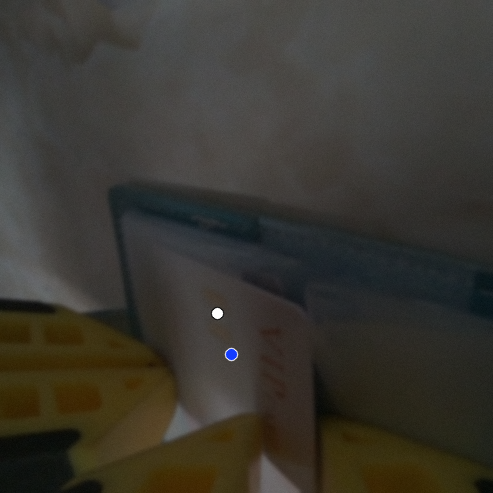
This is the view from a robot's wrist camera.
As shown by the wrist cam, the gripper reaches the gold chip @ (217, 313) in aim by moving up.
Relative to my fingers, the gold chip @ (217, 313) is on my left.
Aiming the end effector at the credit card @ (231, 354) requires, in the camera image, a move up.
